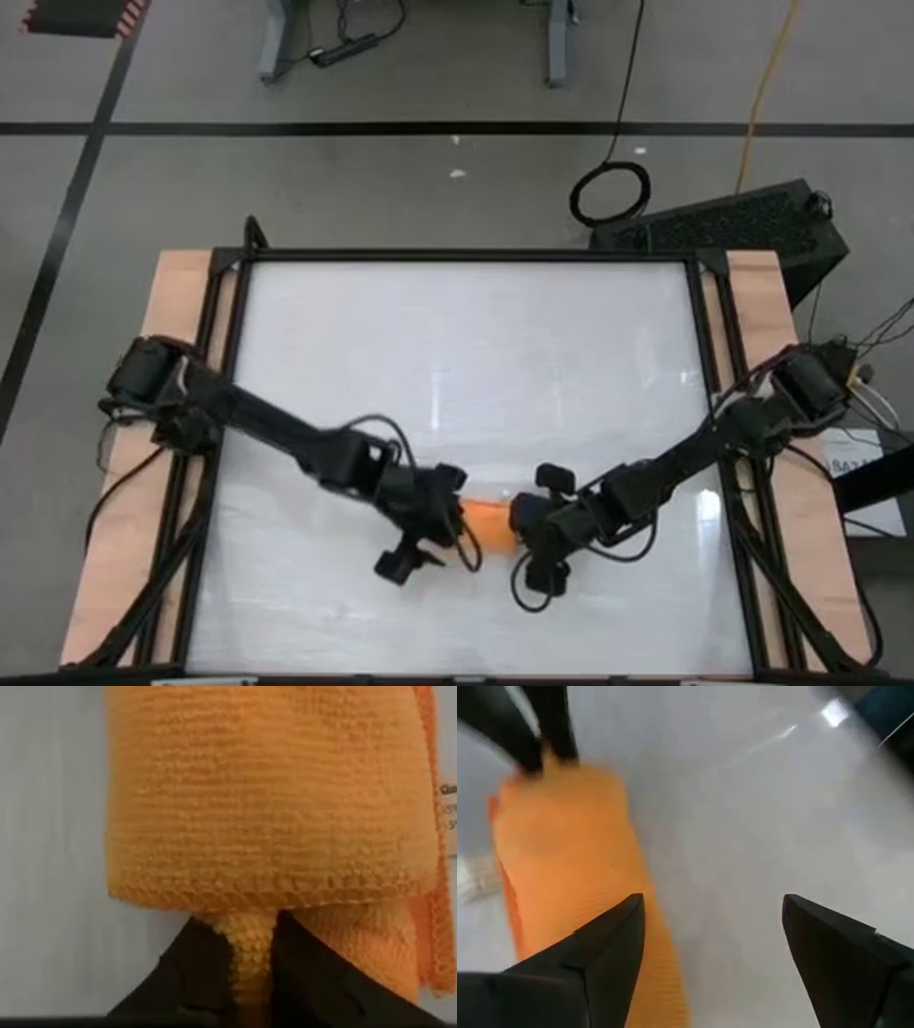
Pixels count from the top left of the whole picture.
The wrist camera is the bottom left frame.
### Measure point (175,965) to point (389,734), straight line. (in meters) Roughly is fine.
Approximately 0.06 meters.

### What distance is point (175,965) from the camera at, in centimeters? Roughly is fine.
Approximately 7 centimeters.

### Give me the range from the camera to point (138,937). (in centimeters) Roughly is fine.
Approximately 12 centimeters.

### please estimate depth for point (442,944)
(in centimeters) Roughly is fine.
Approximately 11 centimeters.

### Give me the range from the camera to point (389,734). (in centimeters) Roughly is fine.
Approximately 9 centimeters.

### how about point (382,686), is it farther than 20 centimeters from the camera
No.

